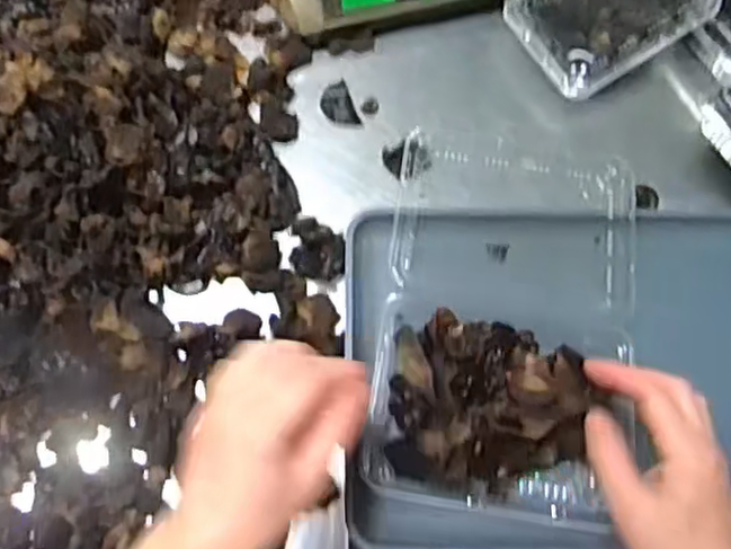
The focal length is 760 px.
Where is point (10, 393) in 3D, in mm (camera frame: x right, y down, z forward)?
(-294, 98, 638)

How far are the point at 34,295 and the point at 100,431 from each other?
127 millimetres

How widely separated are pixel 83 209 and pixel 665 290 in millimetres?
501

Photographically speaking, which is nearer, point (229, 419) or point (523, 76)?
point (229, 419)

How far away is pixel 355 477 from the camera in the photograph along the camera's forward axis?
1.671 ft

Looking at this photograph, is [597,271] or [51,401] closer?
[597,271]

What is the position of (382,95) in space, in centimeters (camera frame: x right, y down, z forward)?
(1.8, -18.9, 78.9)

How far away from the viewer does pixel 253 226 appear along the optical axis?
0.69m

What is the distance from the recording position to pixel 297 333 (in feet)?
2.23

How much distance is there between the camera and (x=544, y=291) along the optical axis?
0.60 meters

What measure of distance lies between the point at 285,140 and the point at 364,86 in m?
0.10

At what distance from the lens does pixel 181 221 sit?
67.8 centimetres

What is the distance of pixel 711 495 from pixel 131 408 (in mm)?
447

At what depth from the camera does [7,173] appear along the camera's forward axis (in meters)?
0.66

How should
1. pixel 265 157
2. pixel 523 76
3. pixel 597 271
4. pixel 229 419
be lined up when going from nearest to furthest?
pixel 229 419, pixel 597 271, pixel 265 157, pixel 523 76

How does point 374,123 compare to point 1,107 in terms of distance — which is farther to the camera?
point 374,123

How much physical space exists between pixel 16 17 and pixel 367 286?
1.662 feet

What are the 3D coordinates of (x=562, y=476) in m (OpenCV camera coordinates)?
(0.137, 0.139, 0.546)

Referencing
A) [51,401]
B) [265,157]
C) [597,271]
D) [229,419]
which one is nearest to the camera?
[229,419]

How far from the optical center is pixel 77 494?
612 millimetres

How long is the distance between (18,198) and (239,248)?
0.19 m

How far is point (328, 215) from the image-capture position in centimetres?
73.3

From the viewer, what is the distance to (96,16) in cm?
75.8
